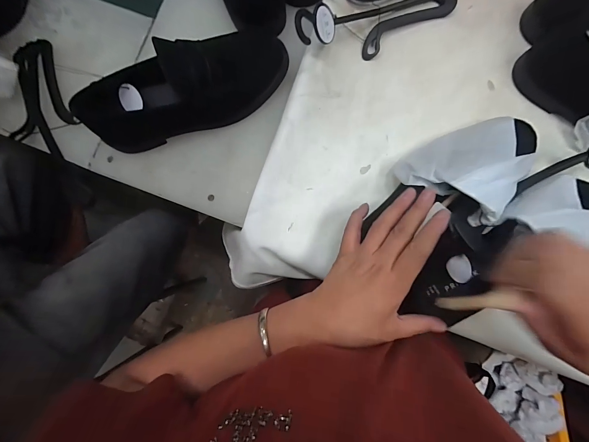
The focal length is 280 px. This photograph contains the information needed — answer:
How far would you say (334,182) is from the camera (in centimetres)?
38.9

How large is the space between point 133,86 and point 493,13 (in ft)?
1.664

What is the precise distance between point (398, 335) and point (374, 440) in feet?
0.352

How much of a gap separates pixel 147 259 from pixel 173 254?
0.067m

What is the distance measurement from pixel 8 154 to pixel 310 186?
61.5cm

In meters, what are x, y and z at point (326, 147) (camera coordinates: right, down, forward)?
(0.044, -0.101, 0.392)

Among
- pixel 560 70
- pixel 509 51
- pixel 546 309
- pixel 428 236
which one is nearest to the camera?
pixel 546 309

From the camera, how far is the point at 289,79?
39.7 centimetres

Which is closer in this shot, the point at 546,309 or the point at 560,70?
the point at 546,309

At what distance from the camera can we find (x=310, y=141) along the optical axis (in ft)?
1.275

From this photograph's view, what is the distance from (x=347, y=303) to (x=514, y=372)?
0.812 metres

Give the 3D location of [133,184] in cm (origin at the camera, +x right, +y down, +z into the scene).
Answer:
(-22.7, -5.1, 40.2)

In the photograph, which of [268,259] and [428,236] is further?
[268,259]

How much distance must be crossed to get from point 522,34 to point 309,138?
332mm

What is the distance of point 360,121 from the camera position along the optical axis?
0.398 metres

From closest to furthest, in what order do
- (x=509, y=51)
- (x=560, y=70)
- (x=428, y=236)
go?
(x=428, y=236), (x=560, y=70), (x=509, y=51)

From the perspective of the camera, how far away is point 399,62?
404 millimetres

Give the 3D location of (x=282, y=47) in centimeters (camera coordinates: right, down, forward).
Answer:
(-1.6, -23.7, 38.9)

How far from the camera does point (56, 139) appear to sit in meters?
0.404

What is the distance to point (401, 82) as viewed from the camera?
40.2 centimetres

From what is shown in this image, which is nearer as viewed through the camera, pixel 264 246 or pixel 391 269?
pixel 391 269

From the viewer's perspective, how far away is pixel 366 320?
26.3cm

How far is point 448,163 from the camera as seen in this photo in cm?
31.2
